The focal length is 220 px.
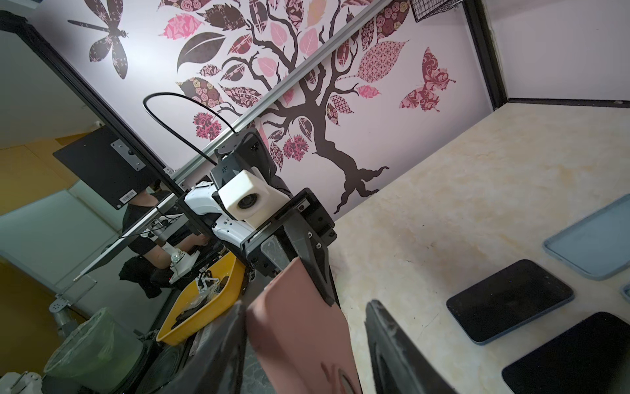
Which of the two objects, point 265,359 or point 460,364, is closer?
point 265,359

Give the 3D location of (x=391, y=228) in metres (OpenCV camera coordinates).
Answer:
(0.229, 0.103, 0.588)

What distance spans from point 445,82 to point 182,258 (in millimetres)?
1474

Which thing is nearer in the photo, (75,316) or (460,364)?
(460,364)

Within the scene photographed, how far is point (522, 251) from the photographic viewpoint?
372 mm

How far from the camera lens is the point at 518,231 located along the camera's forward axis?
39.8 centimetres

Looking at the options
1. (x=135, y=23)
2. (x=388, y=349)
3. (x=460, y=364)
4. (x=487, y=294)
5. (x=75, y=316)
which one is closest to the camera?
(x=388, y=349)

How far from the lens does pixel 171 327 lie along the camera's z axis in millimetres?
819

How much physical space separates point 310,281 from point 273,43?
0.653 m

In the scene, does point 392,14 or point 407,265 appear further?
point 392,14

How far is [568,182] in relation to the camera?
16.03 inches

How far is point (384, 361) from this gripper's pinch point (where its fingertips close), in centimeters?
3.4

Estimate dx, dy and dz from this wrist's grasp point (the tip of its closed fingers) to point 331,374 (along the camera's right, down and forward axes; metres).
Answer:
(0.013, 0.033, 0.011)

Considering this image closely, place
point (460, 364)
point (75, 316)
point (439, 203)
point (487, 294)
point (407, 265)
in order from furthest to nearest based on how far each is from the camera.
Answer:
point (75, 316) → point (439, 203) → point (407, 265) → point (487, 294) → point (460, 364)

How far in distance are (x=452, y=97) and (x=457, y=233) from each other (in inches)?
19.18

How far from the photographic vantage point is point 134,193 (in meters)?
0.799

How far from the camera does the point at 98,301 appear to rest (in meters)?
2.360

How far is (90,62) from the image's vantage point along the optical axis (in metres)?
0.616

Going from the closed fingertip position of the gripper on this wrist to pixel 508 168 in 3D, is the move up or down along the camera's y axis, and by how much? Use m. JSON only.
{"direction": "up", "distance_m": 0.090}

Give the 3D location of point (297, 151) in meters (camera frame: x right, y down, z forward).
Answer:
(-0.028, -0.111, 0.753)

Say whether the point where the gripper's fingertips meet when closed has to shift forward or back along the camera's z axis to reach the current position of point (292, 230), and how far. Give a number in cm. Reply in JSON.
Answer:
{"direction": "forward", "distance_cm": 12.9}

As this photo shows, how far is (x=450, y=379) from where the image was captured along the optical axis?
1.019 feet

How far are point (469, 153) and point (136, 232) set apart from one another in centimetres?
111.4

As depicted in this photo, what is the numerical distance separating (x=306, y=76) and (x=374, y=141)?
302mm

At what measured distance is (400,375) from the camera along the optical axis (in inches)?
2.52

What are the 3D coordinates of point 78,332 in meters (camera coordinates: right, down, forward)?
(-1.083, 0.656, 1.055)
